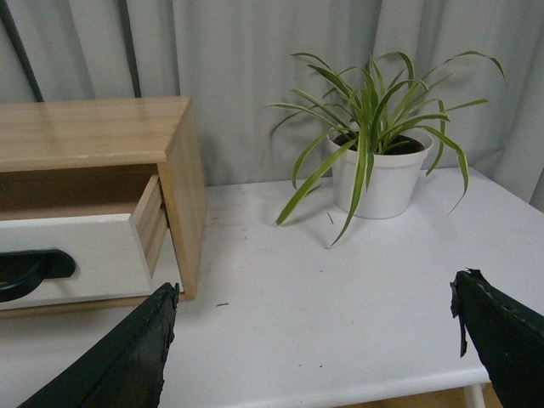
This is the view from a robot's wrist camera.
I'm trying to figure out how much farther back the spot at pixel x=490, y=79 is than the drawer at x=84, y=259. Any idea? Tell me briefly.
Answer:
Roughly 14.8 inches.
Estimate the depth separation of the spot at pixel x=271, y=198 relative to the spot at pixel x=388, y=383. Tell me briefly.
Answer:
Roughly 13.3 inches farther from the camera.
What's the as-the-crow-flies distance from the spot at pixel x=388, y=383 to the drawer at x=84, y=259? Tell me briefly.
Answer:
roughly 12.4 inches
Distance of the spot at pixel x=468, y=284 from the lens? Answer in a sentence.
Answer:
The depth is 3.7 inches.
